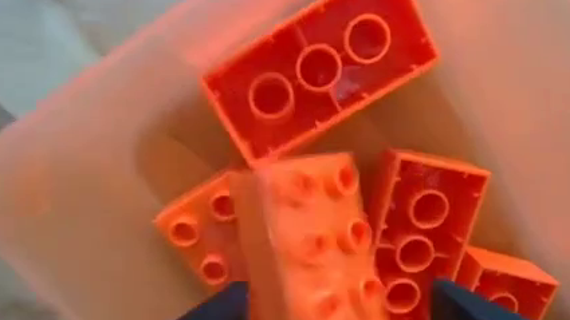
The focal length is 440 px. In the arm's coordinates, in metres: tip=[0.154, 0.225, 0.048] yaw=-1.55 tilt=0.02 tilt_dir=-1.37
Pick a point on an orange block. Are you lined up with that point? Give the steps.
Orange block: pixel (318, 283)
Where the gripper would land: (340, 286)
Offset right in the picture: about -0.006 m
Offset up in the picture: about 0.001 m
Picture right, in the arm's axes = (cos(yaw), sin(yaw)) = (cos(-1.55), sin(-1.55)) = (0.021, -1.000)
Picture up, in the arm's axes = (-sin(yaw), cos(yaw)) = (1.000, 0.021)
Move = offset right * picture right + offset up * picture up = -0.006 * (0.021, -1.000) + 0.001 * (1.000, 0.021) = (0.001, 0.006) m
Goal = tip + move = (0.154, 0.225) + (0.001, 0.006) = (0.155, 0.231) m
Length of the move = sqrt(0.001^2 + 0.006^2) = 0.006 m
Lined up (within 0.02 m)? 0.006 < 0.02, so yes
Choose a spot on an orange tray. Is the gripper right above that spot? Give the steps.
Orange tray: pixel (562, 155)
Where the gripper would land: (340, 286)
Offset right in the picture: about 0.090 m
Offset up in the picture: about 0.023 m
Picture right, in the arm's axes = (cos(yaw), sin(yaw)) = (cos(-1.55), sin(-1.55)) = (0.021, -1.000)
Picture up, in the arm's axes = (-sin(yaw), cos(yaw)) = (1.000, 0.021)
Move = offset right * picture right + offset up * picture up = 0.090 * (0.021, -1.000) + 0.023 * (1.000, 0.021) = (0.025, -0.090) m
Goal = tip + move = (0.154, 0.225) + (0.025, -0.090) = (0.179, 0.135) m
Length of the move = sqrt(0.025^2 + (-0.090)^2) = 0.093 m
Lined up (within 0.02 m)? 0.093 >= 0.02, so no
